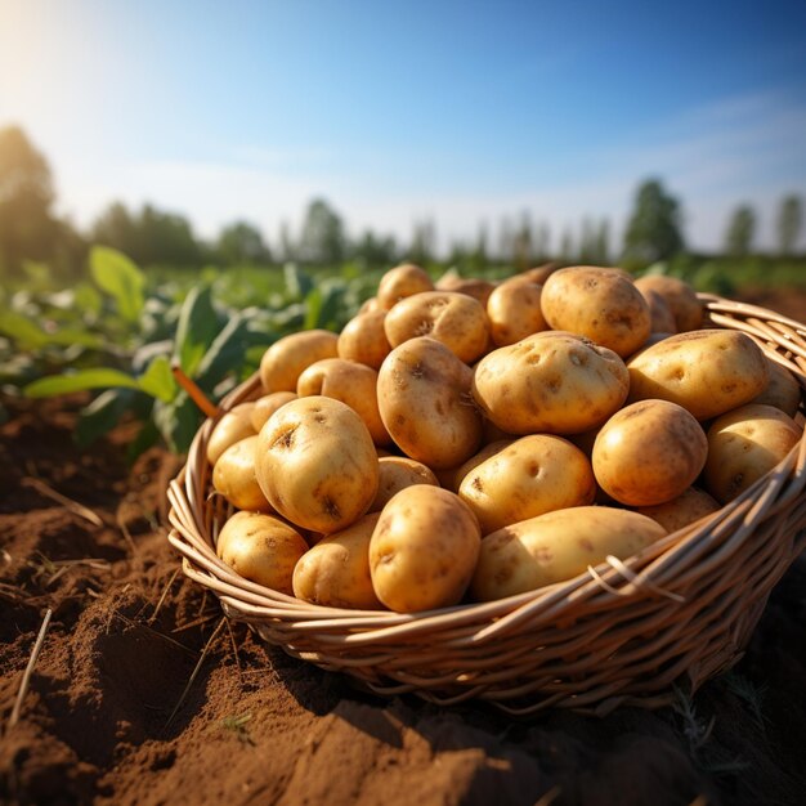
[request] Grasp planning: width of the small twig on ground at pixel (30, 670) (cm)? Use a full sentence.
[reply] The physical width of the small twig on ground at pixel (30, 670) comes out to 0.4 centimeters.
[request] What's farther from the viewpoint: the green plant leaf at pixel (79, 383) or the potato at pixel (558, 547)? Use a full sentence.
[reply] Of the pair the green plant leaf at pixel (79, 383) and the potato at pixel (558, 547), the one farther out is the green plant leaf.
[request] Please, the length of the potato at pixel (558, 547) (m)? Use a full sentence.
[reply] The span of the potato at pixel (558, 547) along its longest direction is 0.103 meters.
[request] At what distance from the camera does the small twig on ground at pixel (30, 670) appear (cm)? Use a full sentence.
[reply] The small twig on ground at pixel (30, 670) sits 39.5 centimeters from the camera.
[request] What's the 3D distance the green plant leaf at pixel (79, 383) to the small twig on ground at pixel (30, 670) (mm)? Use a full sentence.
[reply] The Euclidean distance from the green plant leaf at pixel (79, 383) to the small twig on ground at pixel (30, 670) measures 357 millimeters.
